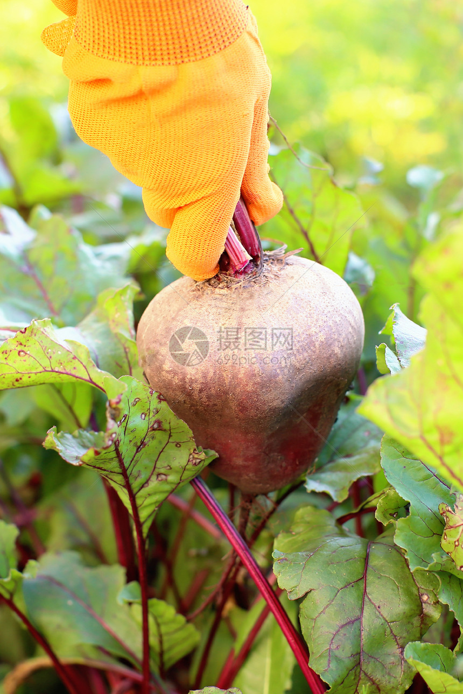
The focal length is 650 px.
The camera is separated from the beetroot by 29.7 centimetres.
Of the pair the red leaf stem at (121, 531) and the green leaf at (137, 450), the one farther out is the red leaf stem.
The point at (97, 93) and the red beet stem at (246, 230) sit about 9.2 centimetres from each other.
The red beet stem at (246, 230) and the point at (86, 264) differ in depth, and the closer of them is the red beet stem at (246, 230).
The point at (141, 60) has a depth from the camera of 25.7 centimetres.
The camera is separated from the point at (151, 79) by 25.7 centimetres.
